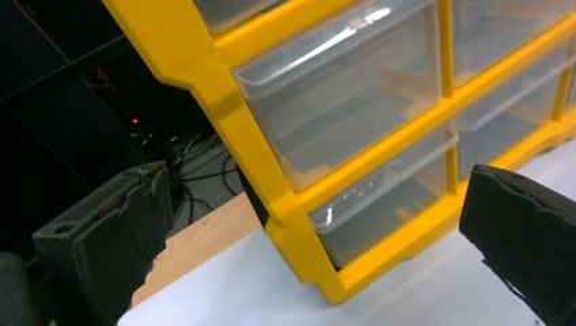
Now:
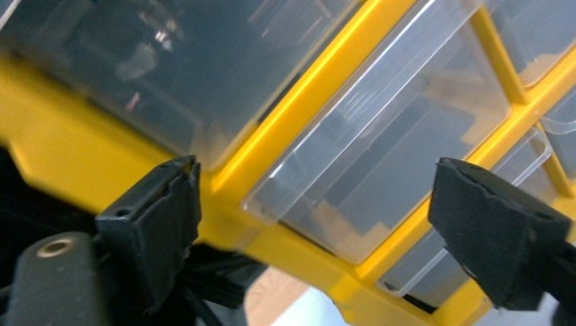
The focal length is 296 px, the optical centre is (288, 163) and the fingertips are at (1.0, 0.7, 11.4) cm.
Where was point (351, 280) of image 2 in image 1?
[291, 198]
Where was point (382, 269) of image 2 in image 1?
[315, 203]
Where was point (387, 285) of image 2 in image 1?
[313, 220]
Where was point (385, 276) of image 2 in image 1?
[315, 212]
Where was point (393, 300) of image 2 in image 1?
[316, 233]
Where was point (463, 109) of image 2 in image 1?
[406, 95]
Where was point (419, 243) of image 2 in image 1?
[349, 190]
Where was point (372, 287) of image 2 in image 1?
[305, 213]
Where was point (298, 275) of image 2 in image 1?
[254, 179]
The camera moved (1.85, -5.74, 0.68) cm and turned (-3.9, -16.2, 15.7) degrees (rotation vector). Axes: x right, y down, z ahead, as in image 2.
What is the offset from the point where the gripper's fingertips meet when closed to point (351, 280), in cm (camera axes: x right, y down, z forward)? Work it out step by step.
Match in image 1: (291, 198)
Lens distortion: small
Without the rotation = (291, 198) rotated by (3.9, 16.2, -15.7) degrees = (383, 165)
Parallax in y = 165 - 280 = -115 px
Pixels from centre = 165 - 163 = 2 px
Depth = (focal length * move down - pixels from centre * move ahead) / parallax = (296 * (-5.74) - 2 * 0.68) / (-115) = (-1699.04 - 1.36) / (-115) = -1700.4 / (-115) = 14.8 cm
Right of the camera = (x - centre x) * depth / focal length = (351 - 288) * 14.8 / 296 = 3.2 cm
Down from the camera = (y - centre y) * depth / focal length = (280 - 163) * 14.8 / 296 = 5.9 cm
Offset = (right, down, depth) - fingertips = (3.2, 5.9, 14.8) - (1.0, 0.7, 11.4) = (2.2, 5.2, 3.4) cm
Is that point where the fingertips would close? no
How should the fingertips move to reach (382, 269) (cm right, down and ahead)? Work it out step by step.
Match in image 1: (315, 203)
Lens distortion: small
Without the rotation = (315, 203) rotated by (3.9, 16.2, -15.7) degrees = (411, 164)
Parallax in y = 164 - 269 = -105 px
Pixels from centre = 164 - 163 = 1 px
Depth = (focal length * move down - pixels from centre * move ahead) / parallax = (296 * (-5.74) - 1 * 0.68) / (-105) = (-1699.04 - 0.68) / (-105) = -1699.72 / (-105) = 16.2 cm
Right of the camera = (x - centre x) * depth / focal length = (382 - 288) * 16.2 / 296 = 5.1 cm
Down from the camera = (y - centre y) * depth / focal length = (269 - 163) * 16.2 / 296 = 5.8 cm
Offset = (right, down, depth) - fingertips = (5.1, 5.8, 16.2) - (1.0, 0.7, 11.4) = (4.1, 5.1, 4.8) cm
Is that point where the fingertips would close? no
